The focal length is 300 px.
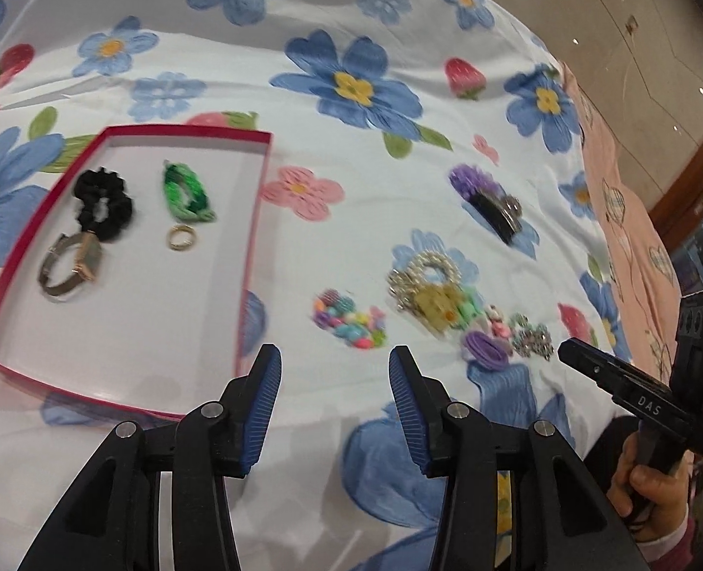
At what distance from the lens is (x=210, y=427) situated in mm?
69

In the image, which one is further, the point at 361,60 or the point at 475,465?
the point at 361,60

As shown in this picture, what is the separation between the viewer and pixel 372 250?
279 millimetres

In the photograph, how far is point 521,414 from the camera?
213 millimetres

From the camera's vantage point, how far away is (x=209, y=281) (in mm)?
204

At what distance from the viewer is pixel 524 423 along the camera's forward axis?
0.21 metres

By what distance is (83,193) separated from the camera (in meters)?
0.18

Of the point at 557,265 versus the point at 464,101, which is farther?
the point at 464,101

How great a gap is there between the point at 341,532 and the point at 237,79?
0.52m

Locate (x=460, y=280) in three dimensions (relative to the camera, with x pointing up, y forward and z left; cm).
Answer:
(0.5, 29.7, -11.2)

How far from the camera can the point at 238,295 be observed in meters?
0.20

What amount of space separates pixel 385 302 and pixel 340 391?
0.289ft

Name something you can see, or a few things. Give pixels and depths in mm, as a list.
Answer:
- tray (251, 228): 242 mm
- scrunchie (104, 204): 194 mm

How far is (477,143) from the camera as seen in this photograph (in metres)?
0.56

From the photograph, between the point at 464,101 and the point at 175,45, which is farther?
the point at 464,101

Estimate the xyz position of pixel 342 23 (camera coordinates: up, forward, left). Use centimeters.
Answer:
(46.9, 39.1, 0.7)

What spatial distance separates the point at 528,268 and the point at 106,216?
0.49 meters

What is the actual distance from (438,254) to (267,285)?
174 millimetres
